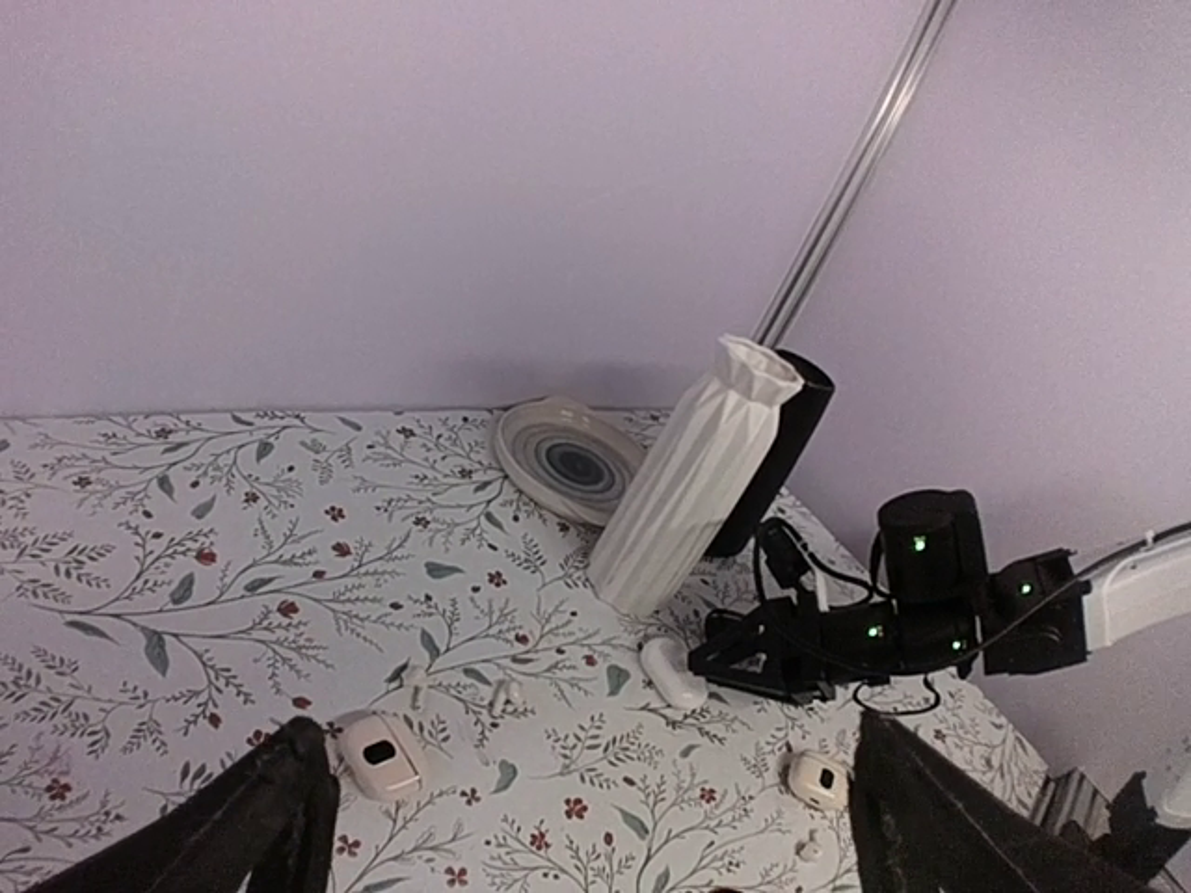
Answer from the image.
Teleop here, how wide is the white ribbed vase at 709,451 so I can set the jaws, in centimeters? 7.7 cm
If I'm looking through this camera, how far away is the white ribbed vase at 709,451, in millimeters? 443 mm
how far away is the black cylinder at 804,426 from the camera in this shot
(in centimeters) 57.2 cm
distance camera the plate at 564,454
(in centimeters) 67.3 cm
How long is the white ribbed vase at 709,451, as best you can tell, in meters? 0.244 m
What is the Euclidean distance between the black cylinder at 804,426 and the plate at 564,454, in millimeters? 251 mm
